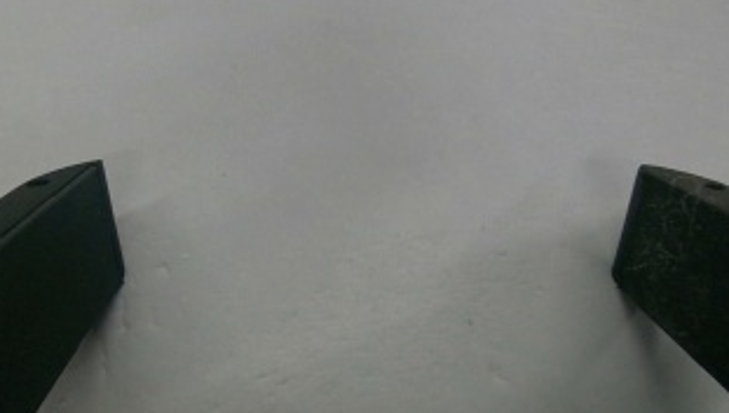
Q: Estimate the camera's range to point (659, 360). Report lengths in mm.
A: About 132 mm
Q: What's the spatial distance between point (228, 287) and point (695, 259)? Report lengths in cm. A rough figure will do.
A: About 10 cm
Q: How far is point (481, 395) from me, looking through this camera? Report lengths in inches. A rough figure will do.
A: About 5 in
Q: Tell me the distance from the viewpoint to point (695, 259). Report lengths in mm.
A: About 87 mm
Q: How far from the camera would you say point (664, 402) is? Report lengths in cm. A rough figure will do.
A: About 13 cm
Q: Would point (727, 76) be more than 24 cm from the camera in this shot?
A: Nope
